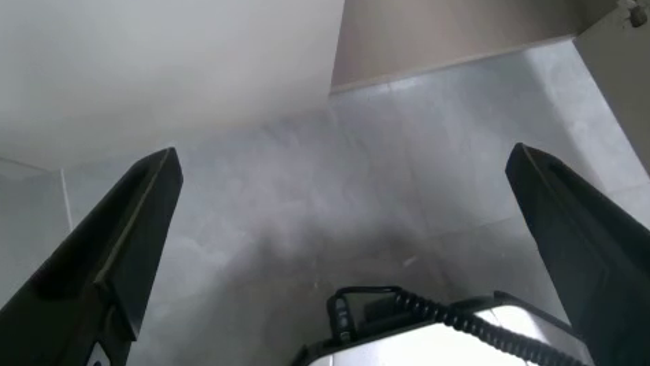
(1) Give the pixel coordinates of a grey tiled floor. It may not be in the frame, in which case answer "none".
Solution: (x=288, y=218)
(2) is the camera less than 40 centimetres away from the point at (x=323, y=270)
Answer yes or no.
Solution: No.
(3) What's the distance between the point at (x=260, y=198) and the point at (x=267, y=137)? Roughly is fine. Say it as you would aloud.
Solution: Ten centimetres.
